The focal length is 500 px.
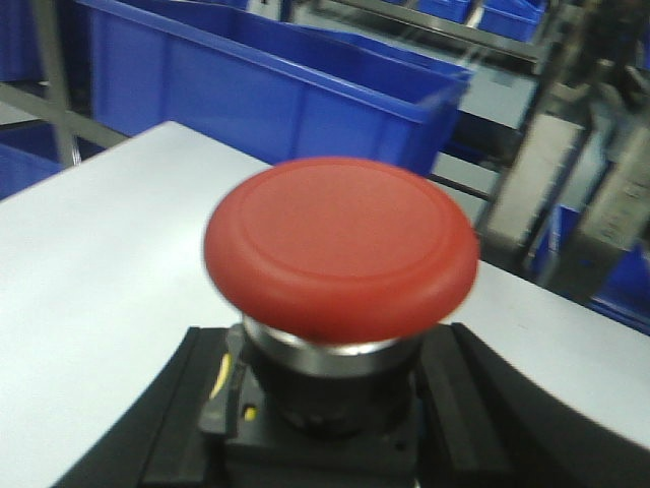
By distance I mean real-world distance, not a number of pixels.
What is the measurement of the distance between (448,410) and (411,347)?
0.013 metres

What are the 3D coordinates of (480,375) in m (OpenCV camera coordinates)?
(0.028, 0.026, 0.089)

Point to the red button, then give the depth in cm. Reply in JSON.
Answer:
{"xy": [339, 245], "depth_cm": 7.9}

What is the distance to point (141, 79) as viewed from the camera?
2.111 ft

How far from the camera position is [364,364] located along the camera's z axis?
76 millimetres

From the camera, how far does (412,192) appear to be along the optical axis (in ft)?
0.301

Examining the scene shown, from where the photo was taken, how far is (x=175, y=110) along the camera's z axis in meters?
0.641

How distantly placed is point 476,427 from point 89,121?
75.0cm

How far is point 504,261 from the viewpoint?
56.3cm

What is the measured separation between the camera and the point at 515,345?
43.9cm

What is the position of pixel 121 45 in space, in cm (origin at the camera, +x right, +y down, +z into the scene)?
(-25.2, -22.9, 63.5)

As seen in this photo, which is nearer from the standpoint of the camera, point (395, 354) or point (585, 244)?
point (395, 354)

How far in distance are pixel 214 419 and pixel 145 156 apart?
20.75 inches

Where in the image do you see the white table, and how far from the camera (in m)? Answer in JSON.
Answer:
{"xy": [91, 234], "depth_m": 0.454}

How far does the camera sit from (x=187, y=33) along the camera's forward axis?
58.2 cm

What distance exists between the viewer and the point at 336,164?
98 mm

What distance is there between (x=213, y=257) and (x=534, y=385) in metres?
0.059

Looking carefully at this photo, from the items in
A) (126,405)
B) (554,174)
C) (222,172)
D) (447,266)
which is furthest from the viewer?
(222,172)

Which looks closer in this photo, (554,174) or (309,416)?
(309,416)
